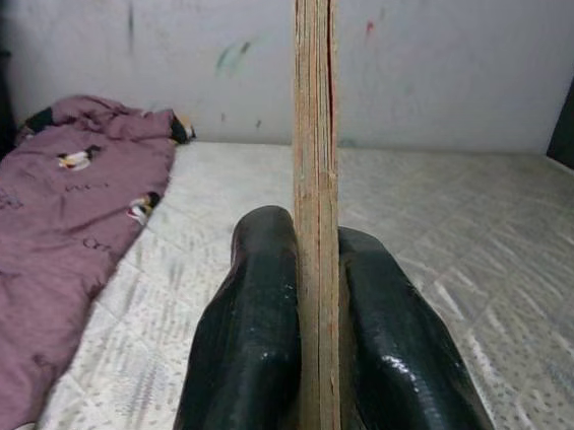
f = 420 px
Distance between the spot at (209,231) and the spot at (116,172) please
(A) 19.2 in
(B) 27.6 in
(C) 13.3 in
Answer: (C)
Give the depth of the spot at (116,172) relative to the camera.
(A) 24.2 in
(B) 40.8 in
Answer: (B)
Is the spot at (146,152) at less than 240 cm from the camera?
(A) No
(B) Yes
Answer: (B)
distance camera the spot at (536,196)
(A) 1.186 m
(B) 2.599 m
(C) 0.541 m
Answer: (A)
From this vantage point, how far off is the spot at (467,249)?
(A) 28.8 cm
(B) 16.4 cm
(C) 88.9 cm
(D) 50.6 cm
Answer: (C)
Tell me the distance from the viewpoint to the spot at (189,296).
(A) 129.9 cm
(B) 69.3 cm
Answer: (B)
